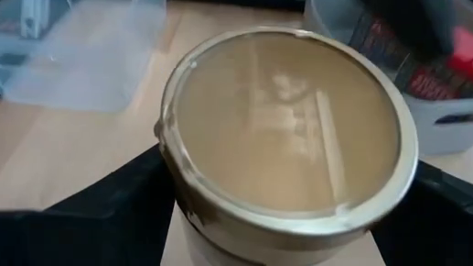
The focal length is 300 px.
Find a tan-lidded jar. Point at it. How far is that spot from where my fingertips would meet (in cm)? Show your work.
Where the fingertips would meet: at (261, 152), depth ≈ 10.9 cm
Tan-lidded jar: at (285, 133), depth ≈ 7.2 cm
Ahead = object depth - fingertip depth = 7.2 - 10.9 = -3.7 cm
Right of the fingertips ≈ 0.2 cm
Down from the fingertips ≈ -1.1 cm
Total distance = √(ahead² + right² + down²) = √((-3.7)² + 0.2² + (-1.1)²) = 3.9 cm
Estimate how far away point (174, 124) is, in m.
0.069
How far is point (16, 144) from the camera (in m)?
0.245
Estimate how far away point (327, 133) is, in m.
0.071
